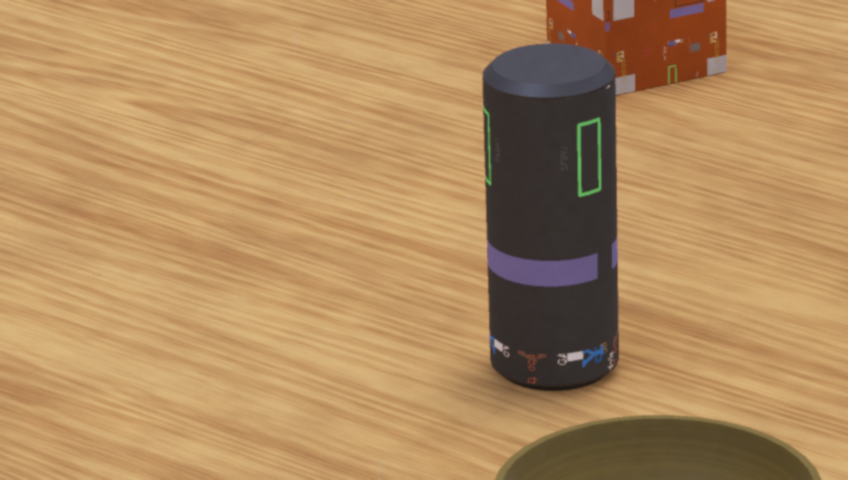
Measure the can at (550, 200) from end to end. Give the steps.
Actual size ≈ 14.0 cm
Edges: (548, 43), (553, 390)
Apparent size = √((553 - 548)² + (390 - 43)²) = 347 px
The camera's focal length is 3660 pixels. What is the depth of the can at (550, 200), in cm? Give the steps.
Distance = focal length × actual size / apparent size = 3660 × 14.0 / 347 = 147.7 cm
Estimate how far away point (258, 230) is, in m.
1.646
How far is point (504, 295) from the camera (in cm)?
147.5
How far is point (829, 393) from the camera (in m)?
1.477
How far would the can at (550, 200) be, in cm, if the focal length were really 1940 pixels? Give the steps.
Distance = focal length × actual size / apparent size = 1940 × 14.0 / 347 = 78.3 cm
